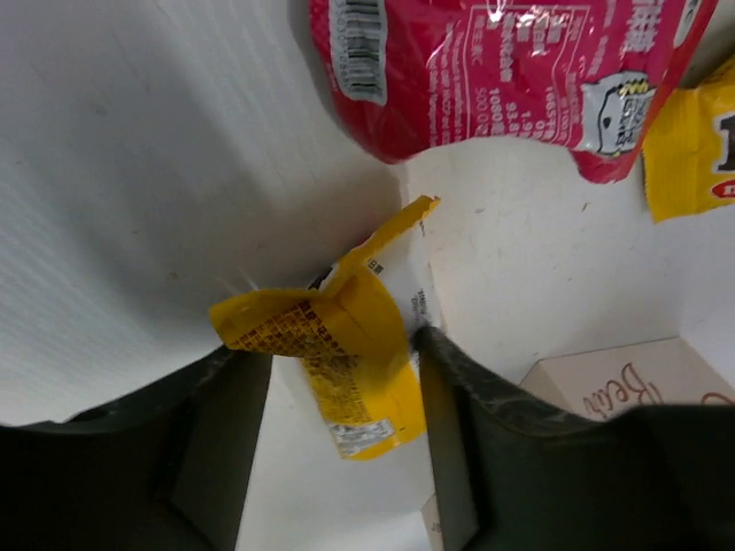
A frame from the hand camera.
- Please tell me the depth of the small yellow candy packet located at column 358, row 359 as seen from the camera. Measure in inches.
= 5.2
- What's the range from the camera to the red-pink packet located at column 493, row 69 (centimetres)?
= 8.6
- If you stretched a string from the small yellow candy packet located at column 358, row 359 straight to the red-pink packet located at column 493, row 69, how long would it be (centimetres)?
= 8.3
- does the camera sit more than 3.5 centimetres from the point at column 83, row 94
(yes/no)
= Yes.
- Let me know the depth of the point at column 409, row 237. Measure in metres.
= 0.120
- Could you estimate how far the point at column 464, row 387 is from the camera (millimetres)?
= 87
